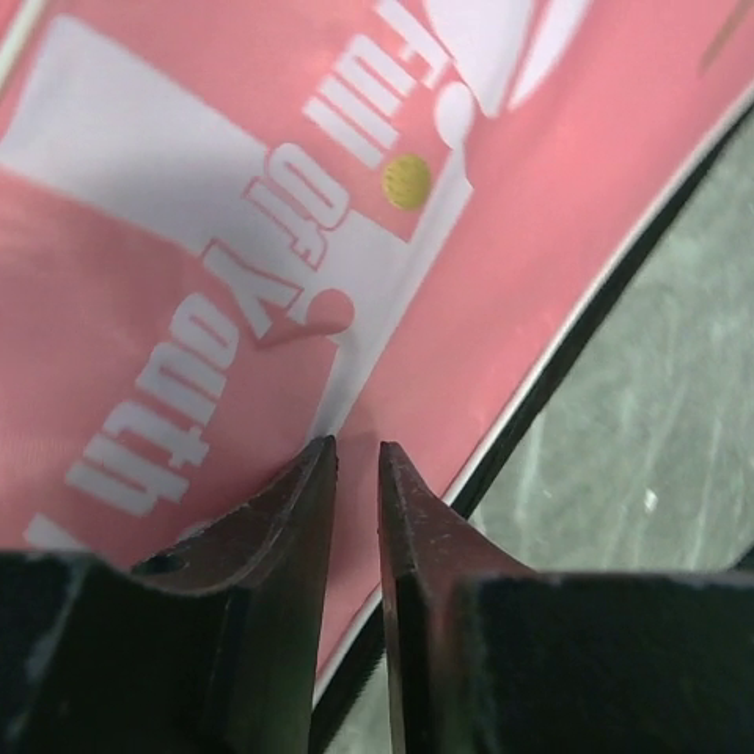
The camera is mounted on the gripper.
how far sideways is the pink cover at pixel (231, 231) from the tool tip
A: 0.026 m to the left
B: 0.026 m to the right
A
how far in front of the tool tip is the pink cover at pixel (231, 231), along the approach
0.027 m
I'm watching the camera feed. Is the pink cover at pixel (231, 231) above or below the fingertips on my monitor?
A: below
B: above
B
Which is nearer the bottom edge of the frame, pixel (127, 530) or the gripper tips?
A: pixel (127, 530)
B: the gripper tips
A
